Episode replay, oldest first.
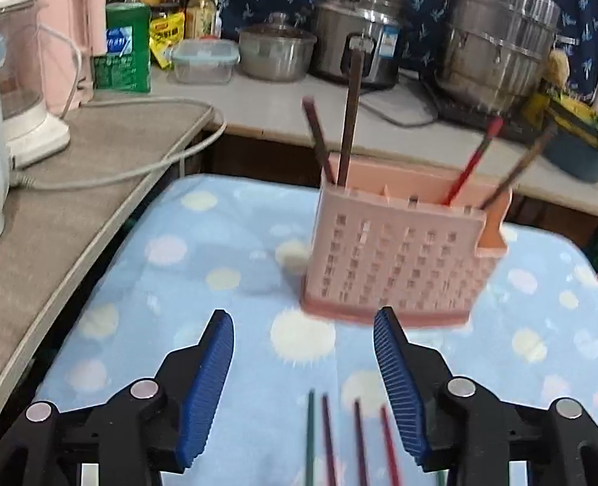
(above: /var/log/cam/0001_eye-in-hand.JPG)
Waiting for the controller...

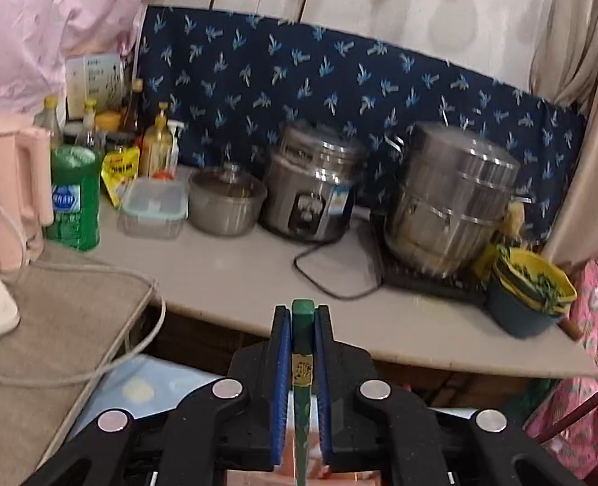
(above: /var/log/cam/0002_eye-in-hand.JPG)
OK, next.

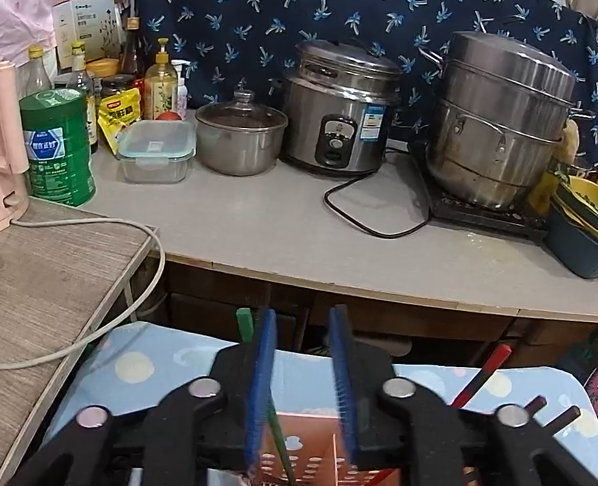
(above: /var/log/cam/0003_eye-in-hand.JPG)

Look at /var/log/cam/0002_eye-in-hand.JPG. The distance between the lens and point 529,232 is 101.4 cm.
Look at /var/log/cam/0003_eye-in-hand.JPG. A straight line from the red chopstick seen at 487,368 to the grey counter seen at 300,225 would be 43.3 cm long.
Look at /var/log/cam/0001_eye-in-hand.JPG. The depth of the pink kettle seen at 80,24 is 43.8 cm.
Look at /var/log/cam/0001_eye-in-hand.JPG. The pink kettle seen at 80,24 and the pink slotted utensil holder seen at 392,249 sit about 55.7 cm from each other.
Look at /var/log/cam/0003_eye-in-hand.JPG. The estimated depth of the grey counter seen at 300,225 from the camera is 61.5 cm.
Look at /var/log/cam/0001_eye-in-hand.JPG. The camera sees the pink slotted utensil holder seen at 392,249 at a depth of 30.4 cm.
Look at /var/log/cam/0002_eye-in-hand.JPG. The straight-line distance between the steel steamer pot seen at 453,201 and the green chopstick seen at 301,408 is 70.9 cm.
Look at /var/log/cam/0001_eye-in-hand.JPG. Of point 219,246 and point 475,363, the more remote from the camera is point 219,246.
